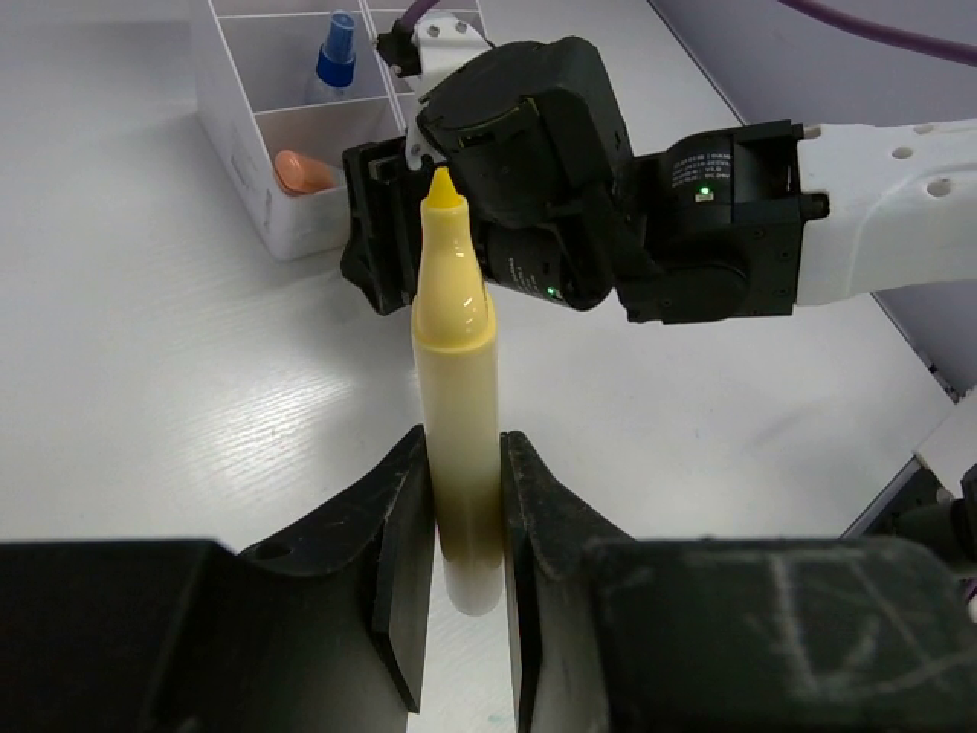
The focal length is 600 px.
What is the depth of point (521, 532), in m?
0.084
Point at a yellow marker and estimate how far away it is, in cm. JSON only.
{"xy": [452, 313], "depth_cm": 9.3}
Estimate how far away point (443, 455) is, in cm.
11.0
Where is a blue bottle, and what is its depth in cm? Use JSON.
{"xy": [330, 83], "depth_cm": 37.2}
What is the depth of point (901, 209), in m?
0.226
